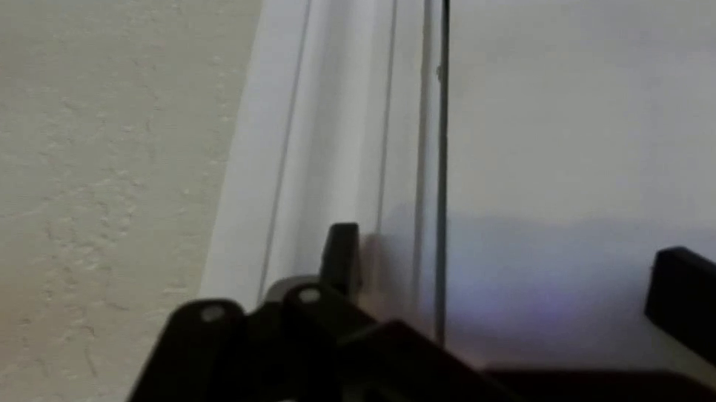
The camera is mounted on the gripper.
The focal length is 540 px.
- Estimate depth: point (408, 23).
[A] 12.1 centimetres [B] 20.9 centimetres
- B
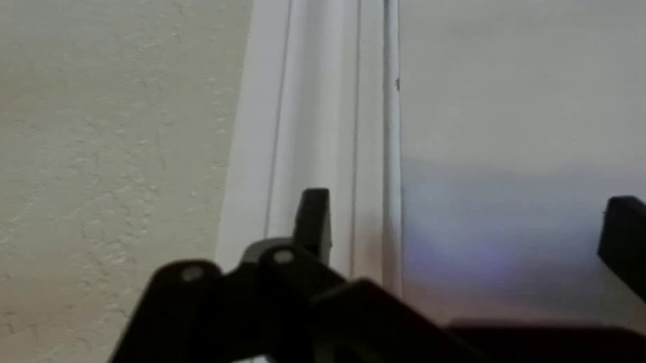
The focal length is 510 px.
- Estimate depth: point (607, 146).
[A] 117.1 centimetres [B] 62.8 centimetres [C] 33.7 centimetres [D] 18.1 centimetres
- D
